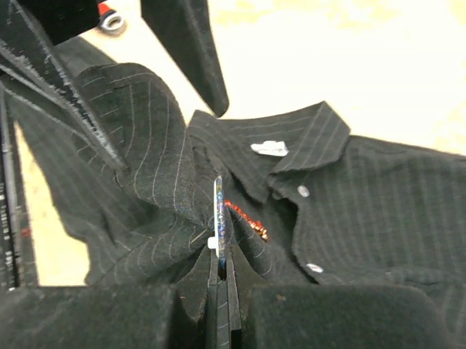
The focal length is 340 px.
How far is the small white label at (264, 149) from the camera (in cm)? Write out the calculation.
Physical size: about 3.6 cm
Edge pixels: (251, 149), (287, 149)
Apparent size = 287 - 251 = 36 px
Distance from the camera = focal length * physical size / apparent size = 340 * 3.6 / 36 = 34.0 cm
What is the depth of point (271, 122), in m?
0.356
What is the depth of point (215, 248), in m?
0.129
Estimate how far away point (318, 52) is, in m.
0.385
